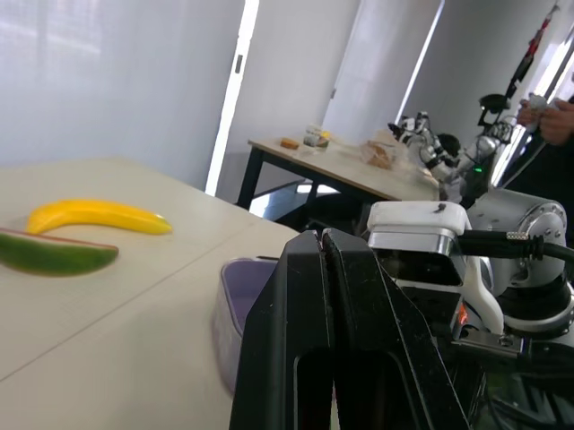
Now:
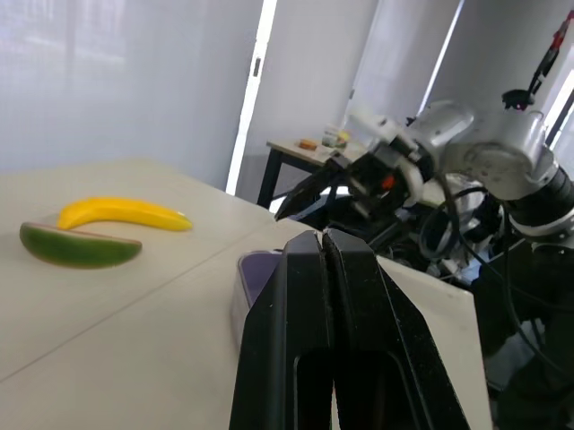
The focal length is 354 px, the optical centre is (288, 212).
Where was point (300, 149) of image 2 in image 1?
[281, 148]
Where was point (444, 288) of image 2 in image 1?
hidden
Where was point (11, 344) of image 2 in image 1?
out of view
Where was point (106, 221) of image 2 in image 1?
[80, 224]
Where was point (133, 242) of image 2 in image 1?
[109, 247]
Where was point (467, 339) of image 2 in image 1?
hidden
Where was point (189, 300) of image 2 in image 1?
[170, 309]
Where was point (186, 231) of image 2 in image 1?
[166, 235]
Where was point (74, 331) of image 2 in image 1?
[46, 347]
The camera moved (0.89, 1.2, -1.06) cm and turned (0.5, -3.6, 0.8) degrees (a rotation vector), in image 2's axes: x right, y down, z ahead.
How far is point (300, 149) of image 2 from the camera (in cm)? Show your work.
Match in image 1: (281, 148)
Lens distortion: small
Without the rotation = (281, 148) rotated by (-0.5, 3.6, -0.8) degrees = (302, 151)
Shift in x = 302 - 300 = 2 px, too small to triangulate
Depth by eye ≈ 137.5 cm
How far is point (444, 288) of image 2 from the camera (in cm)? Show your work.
Match in image 1: hidden, so can't triangulate
Depth by eye ≈ 62.6 cm
